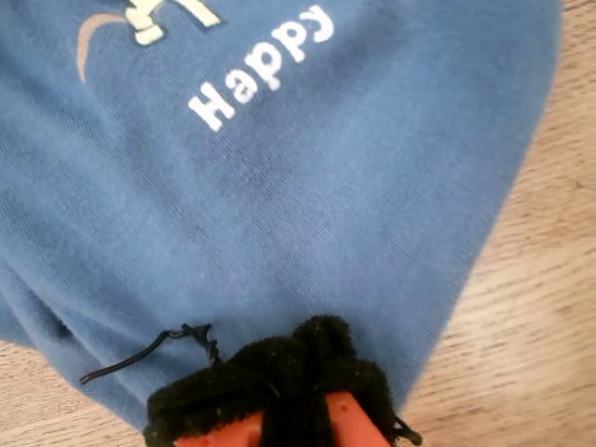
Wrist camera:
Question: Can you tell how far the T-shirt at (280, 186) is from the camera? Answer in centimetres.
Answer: Around 10.4 centimetres.

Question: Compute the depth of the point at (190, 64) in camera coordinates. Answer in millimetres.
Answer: Around 109 millimetres.

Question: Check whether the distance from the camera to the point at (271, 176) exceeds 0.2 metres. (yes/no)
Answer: No.

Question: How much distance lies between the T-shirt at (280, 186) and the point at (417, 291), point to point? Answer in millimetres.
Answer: Around 54 millimetres.

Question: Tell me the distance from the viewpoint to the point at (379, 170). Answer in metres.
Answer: Around 0.100 metres.

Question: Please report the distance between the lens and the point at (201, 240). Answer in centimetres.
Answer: Around 10.7 centimetres.

